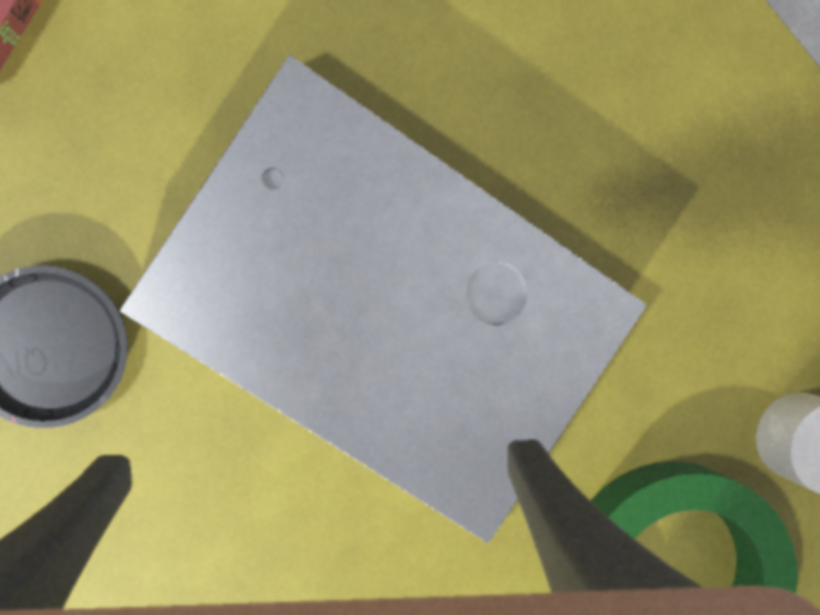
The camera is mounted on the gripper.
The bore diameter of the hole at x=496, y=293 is 2.9 cm.
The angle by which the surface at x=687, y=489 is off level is 0 degrees.
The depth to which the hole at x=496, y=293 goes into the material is 0.7 cm.
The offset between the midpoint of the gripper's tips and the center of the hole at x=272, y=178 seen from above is 6.7 cm.
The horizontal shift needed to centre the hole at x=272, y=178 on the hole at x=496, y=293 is 11.3 cm.
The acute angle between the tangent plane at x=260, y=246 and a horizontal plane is 0 degrees.
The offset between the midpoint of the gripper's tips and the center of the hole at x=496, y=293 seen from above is 9.3 cm.
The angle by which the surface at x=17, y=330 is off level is 0 degrees.
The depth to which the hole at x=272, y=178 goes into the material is 0.6 cm.
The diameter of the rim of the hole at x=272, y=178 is 1.0 cm.
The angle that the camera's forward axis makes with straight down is 10 degrees.
